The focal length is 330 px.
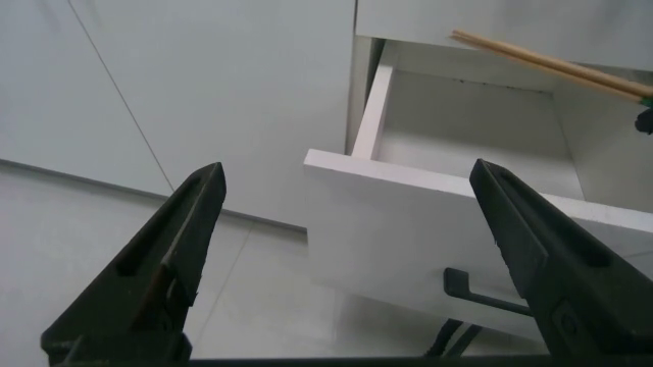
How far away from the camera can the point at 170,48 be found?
1.470 ft

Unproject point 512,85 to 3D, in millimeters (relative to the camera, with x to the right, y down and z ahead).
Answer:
(337, -183, 591)

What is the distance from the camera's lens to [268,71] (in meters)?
0.438

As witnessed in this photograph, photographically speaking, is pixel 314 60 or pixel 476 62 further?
pixel 476 62

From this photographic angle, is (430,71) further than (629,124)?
Yes

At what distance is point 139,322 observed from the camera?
69 millimetres

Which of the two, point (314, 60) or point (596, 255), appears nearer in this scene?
point (596, 255)

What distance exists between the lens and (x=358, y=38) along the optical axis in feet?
1.240

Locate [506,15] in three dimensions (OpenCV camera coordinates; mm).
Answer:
(178, -167, 322)

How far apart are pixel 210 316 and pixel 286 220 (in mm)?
236

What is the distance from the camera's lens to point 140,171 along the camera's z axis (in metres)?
0.696

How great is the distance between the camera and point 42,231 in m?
0.773

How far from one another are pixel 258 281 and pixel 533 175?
0.529 meters

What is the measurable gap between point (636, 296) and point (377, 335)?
618mm

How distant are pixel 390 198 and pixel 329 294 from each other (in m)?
0.480

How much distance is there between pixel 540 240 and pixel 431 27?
319mm

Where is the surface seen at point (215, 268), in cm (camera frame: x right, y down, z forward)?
(-22.8, 17.2, 70.9)

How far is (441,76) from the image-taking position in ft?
2.015

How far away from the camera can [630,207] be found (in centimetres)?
36.9

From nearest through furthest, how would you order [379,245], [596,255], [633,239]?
1. [596,255]
2. [633,239]
3. [379,245]

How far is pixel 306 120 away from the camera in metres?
0.479

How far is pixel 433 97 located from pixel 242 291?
519 mm

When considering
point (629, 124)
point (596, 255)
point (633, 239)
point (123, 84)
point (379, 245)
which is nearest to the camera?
point (596, 255)
